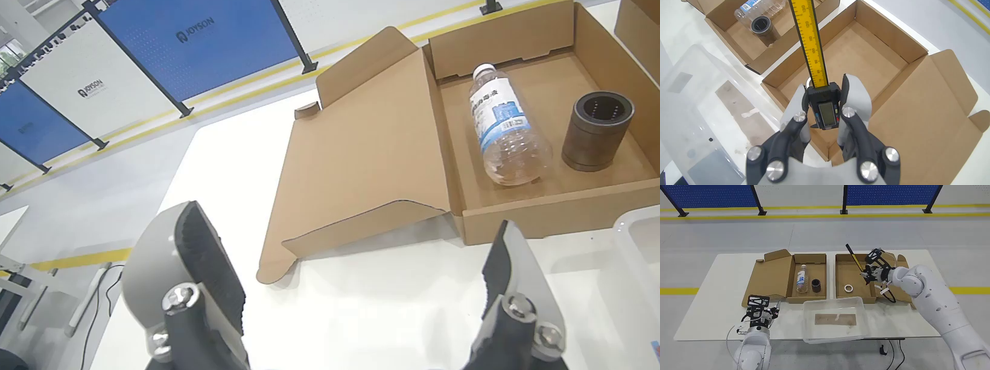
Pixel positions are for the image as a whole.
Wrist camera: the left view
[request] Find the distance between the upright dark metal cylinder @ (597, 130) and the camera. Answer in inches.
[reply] 10.3 inches
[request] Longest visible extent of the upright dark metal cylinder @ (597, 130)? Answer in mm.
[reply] 83 millimetres
